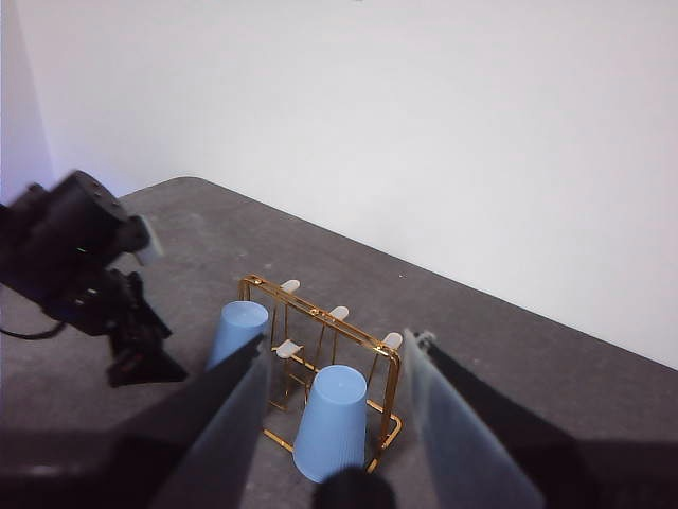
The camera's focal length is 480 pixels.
Which is nearer to us in this shot, pixel 209,293 or pixel 518,30?

pixel 518,30

What is the depth value of pixel 477,259? In m, please.

0.895 m

How far is it from pixel 209,293 over to pixel 518,30? In m, please.

0.637 m

Does pixel 561,233 appear closer to the camera than pixel 353,179 in this picture? (yes/no)

yes

Am I right that pixel 328,354 is closer to the camera than pixel 391,172, or not? (yes/no)

yes

How far from pixel 353,179 is pixel 391,172? In m, please.

0.088 m

Any idea how far pixel 561,233 is from pixel 328,354? In m, please.

0.432 m

